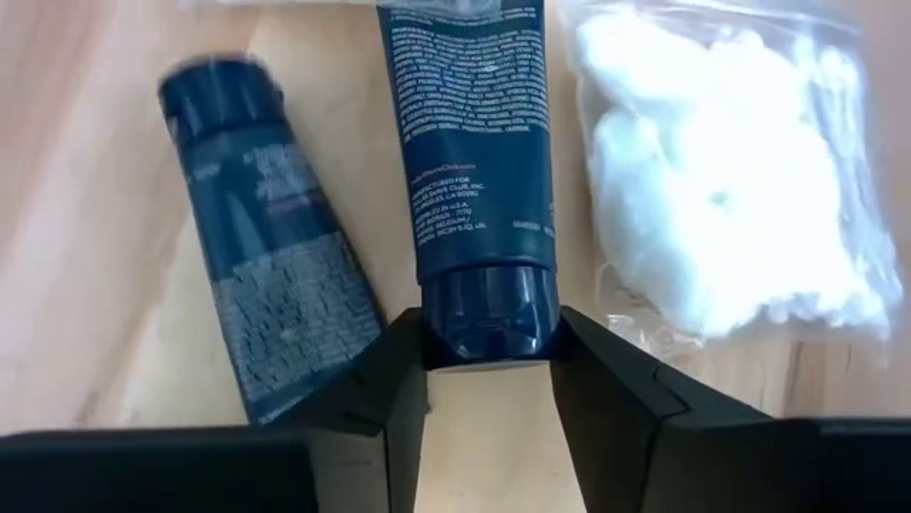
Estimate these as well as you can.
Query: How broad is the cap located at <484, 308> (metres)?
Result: Best guess: 0.017 metres.
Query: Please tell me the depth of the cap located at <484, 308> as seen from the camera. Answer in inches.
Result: 3.4 inches.
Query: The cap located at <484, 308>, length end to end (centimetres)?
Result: 2.5 centimetres, roughly.
